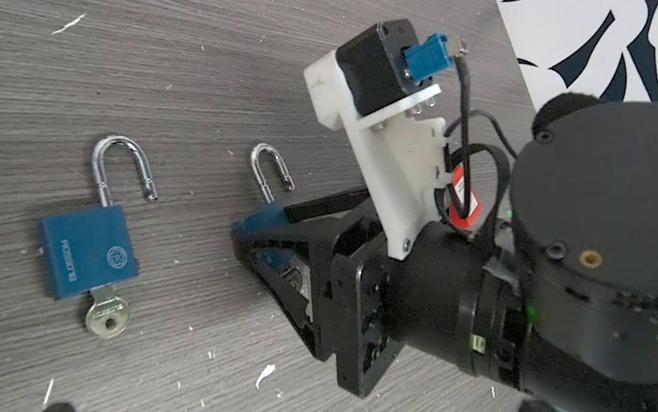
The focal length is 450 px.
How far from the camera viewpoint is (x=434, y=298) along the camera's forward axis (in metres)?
0.198

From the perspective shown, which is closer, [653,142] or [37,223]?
[653,142]

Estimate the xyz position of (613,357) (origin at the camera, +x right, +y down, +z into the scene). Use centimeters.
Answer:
(7.8, 3.8, 13.4)

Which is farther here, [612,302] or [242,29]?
[242,29]

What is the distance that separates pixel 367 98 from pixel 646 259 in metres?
0.114

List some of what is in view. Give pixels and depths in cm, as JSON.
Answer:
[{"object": "key", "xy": [107, 322], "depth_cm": 21.0}]

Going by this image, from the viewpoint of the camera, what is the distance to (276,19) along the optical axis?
0.357 meters

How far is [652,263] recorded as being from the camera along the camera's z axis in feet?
0.367

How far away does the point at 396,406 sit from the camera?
33.5cm

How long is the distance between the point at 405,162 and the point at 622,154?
0.091m

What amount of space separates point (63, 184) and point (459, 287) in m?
0.190

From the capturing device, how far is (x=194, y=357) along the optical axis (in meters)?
0.238

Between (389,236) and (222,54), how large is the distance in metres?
0.184

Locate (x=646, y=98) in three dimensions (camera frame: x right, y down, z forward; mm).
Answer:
(458, -149, 687)

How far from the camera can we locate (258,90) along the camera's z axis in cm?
32.2

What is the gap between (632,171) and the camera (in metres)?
0.124

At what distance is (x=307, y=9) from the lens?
391 millimetres

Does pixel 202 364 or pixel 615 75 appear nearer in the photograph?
pixel 202 364
